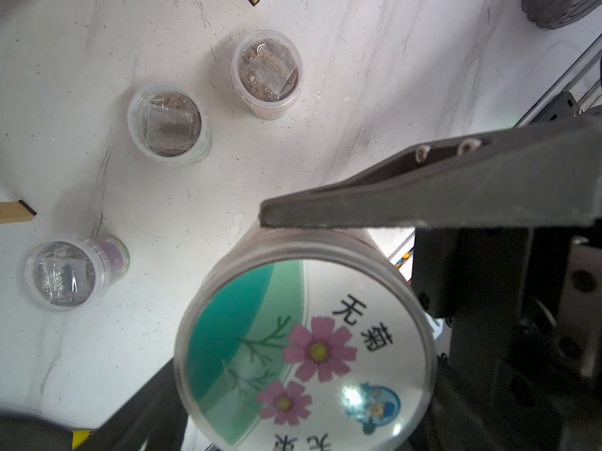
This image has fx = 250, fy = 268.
A straight line from the seed container seen at (x=303, y=344) to the point at (x=423, y=261) would be 0.070 metres long.
The point at (x=383, y=219) and the point at (x=373, y=152) are 0.289 metres apart.
The estimated depth of the seed container seen at (x=303, y=344) from the camera is 0.076 metres.
The z-distance from the camera to the point at (x=423, y=261) is 0.115 metres.
